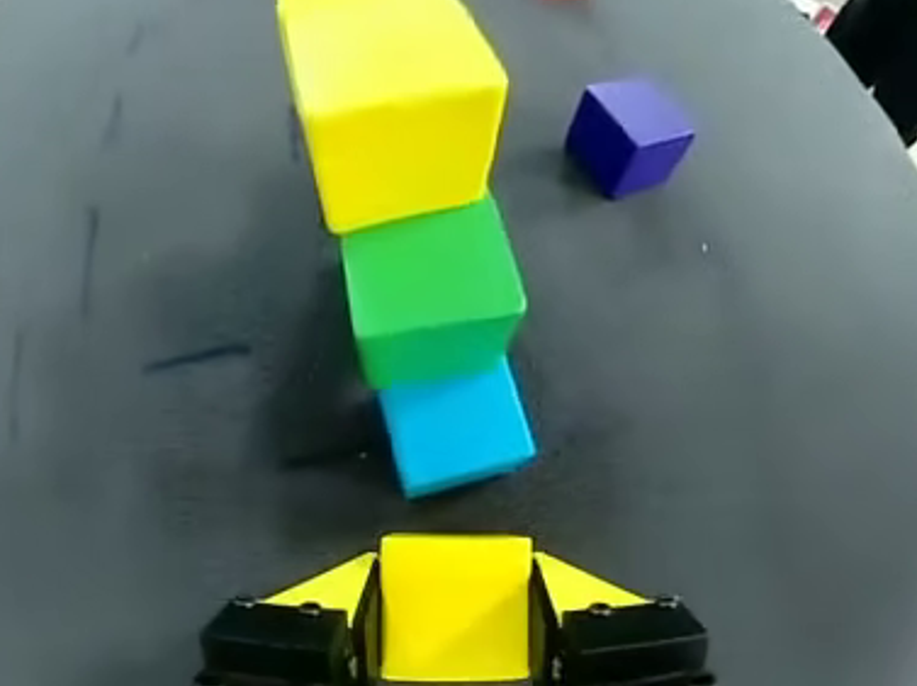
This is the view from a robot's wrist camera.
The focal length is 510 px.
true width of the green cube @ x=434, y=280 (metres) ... 0.030
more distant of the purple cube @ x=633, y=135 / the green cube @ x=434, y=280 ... purple cube
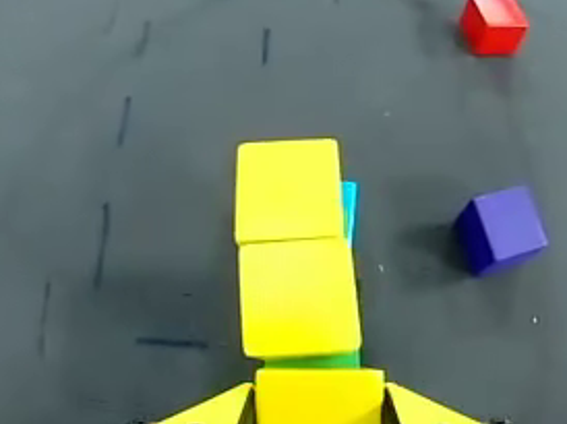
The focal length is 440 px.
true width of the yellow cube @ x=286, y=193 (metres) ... 0.029
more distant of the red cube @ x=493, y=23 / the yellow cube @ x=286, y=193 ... red cube
